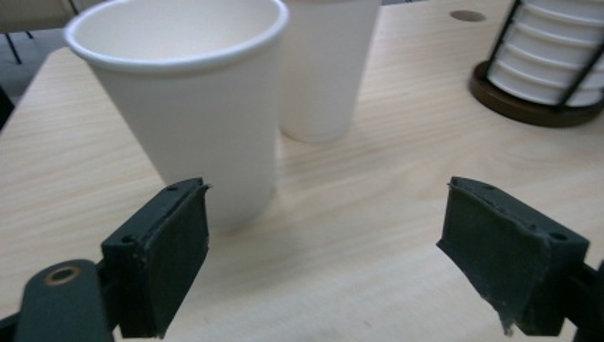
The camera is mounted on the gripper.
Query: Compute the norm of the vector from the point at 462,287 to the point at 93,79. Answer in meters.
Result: 0.374 meters
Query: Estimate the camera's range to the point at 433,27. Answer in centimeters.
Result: 41.5 centimeters
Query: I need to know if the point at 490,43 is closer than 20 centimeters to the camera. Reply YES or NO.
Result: NO
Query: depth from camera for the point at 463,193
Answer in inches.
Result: 3.4 inches
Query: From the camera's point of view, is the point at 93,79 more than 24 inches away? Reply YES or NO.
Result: NO
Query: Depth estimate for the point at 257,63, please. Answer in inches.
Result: 4.6 inches
